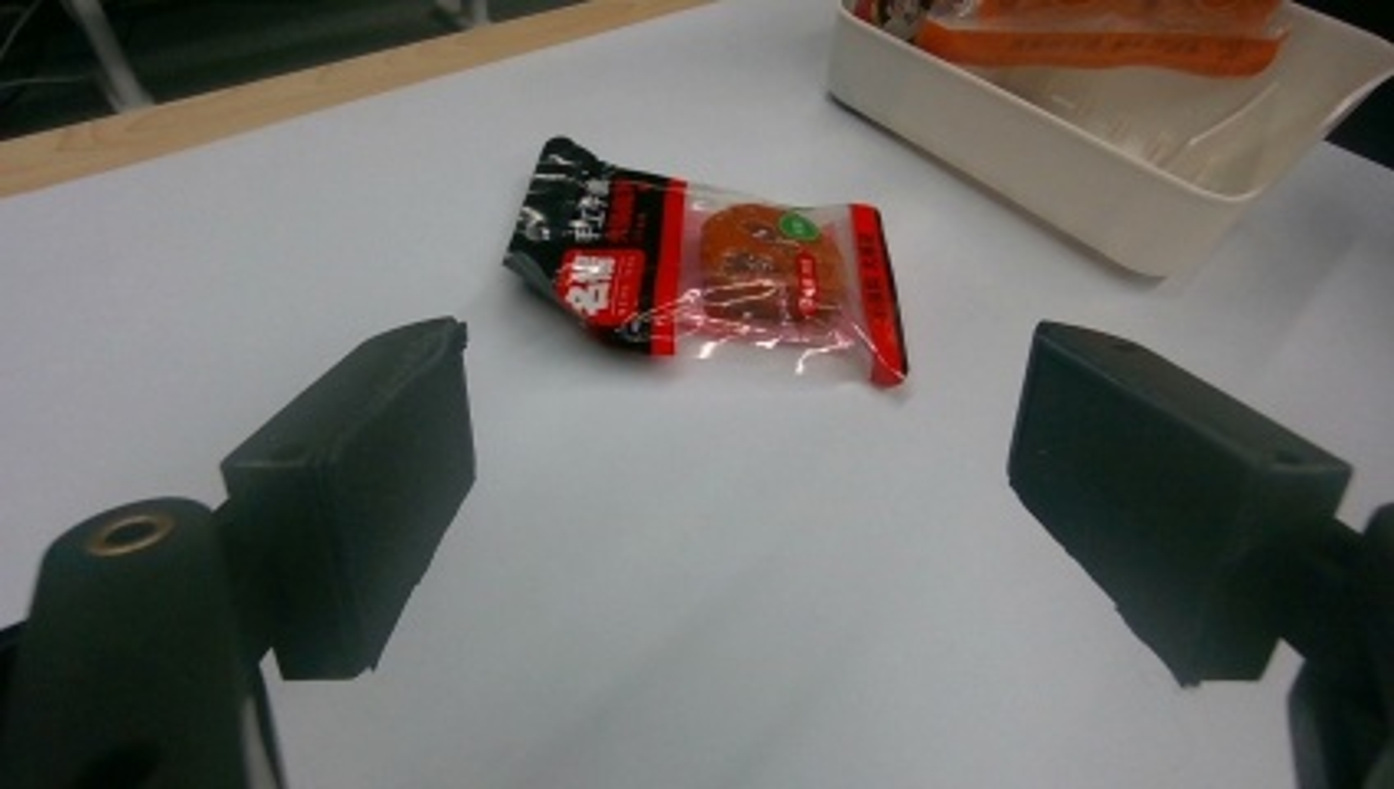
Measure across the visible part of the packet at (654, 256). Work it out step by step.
True size ≈ 15.4 cm
Opposite edges: (518, 227), (894, 309)
Size in pixels = sqrt((894 - 518)^2 + (309 - 227)^2) = 385 px
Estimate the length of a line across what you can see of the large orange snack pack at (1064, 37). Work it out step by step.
True size ≈ 17.8 cm
Opposite edges: (902, 37), (1283, 37)
Size in pixels = 1283 - 902 = 381 px
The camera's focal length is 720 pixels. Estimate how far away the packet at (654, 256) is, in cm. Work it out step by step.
Depth = focal length * true size / size in pixels = 720 * 15.4 / 385 = 28.8 cm
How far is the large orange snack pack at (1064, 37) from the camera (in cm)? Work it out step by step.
Depth = focal length * true size / size in pixels = 720 * 17.8 / 381 = 33.6 cm
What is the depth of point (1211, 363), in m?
0.308
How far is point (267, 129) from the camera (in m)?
0.324
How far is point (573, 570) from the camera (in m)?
0.208
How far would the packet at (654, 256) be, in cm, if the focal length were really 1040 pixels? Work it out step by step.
Depth = focal length * true size / size in pixels = 1040 * 15.4 / 385 = 41.6 cm
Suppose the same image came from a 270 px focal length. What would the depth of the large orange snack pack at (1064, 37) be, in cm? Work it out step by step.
Depth = focal length * true size / size in pixels = 270 * 17.8 / 381 = 12.6 cm
